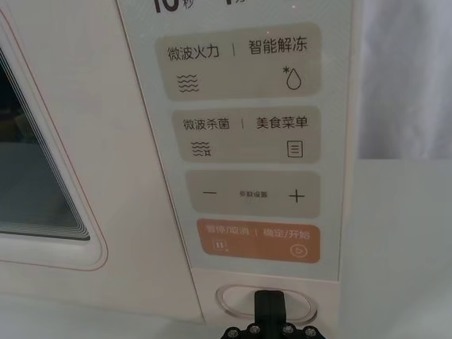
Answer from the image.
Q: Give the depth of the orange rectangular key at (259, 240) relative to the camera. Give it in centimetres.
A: Roughly 14.9 cm
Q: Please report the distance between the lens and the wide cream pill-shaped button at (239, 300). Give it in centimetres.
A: Roughly 17.7 cm
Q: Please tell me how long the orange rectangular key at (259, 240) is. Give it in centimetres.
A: Roughly 5.9 cm
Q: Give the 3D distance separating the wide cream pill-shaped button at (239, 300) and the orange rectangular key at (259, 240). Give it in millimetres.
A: Roughly 48 mm
